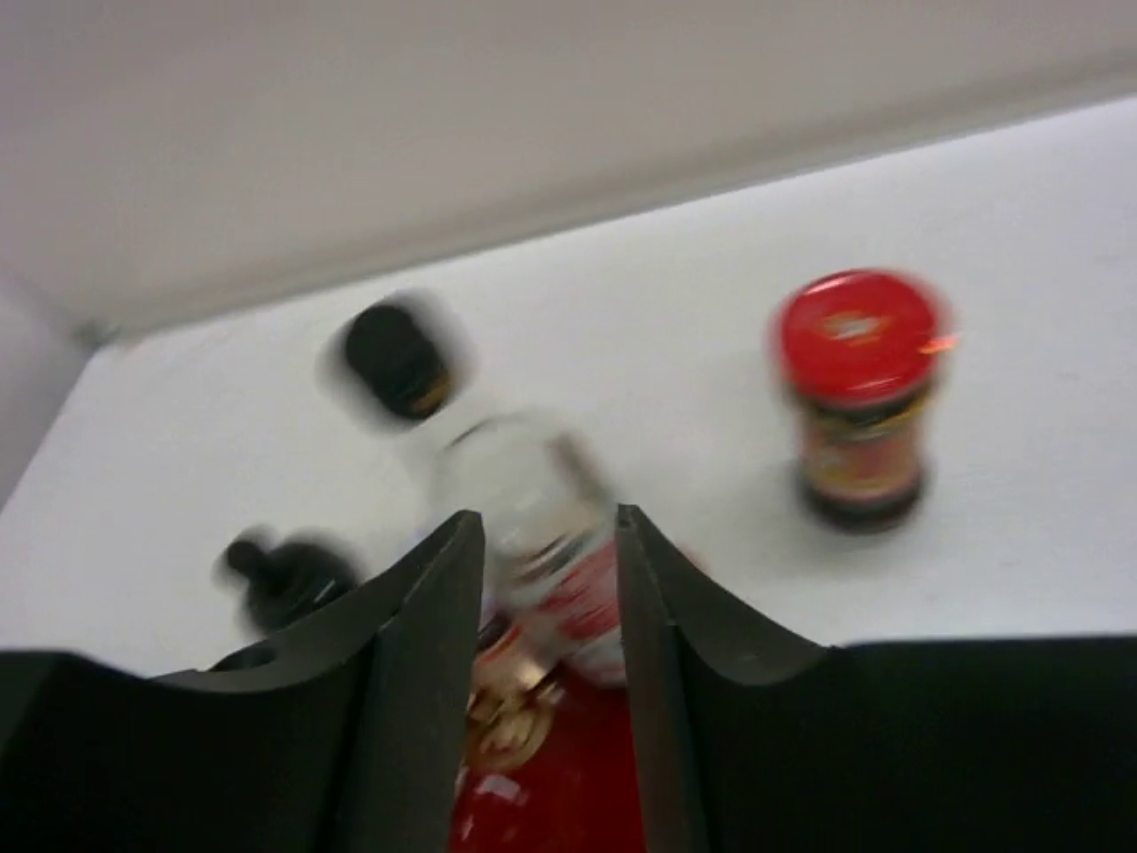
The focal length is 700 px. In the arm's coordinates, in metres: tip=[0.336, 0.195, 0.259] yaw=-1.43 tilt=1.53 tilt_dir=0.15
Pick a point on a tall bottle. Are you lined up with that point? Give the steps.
Tall bottle: pixel (524, 507)
Spot straight below the gripper: (736, 764)
Error right in the image ≈ -0.036 m
Error up in the image ≈ 0.051 m
Image right, in the arm's axes = (cos(yaw), sin(yaw)) = (cos(-1.43), sin(-1.43)) = (0.140, -0.990)
Image up, in the arm's axes = (-sin(yaw), cos(yaw)) = (0.990, 0.140)
Move = error right × image right + error up × image up = -0.036 × (0.140, -0.990) + 0.051 × (0.990, 0.140) = (0.045, 0.043) m
Target = tip + move = (0.336, 0.195) + (0.045, 0.043) = (0.381, 0.238) m
Length of the move = √(0.045² + 0.043²) = 0.062 m
Lined up (within 0.02 m)? 0.062 ≥ 0.02, so no
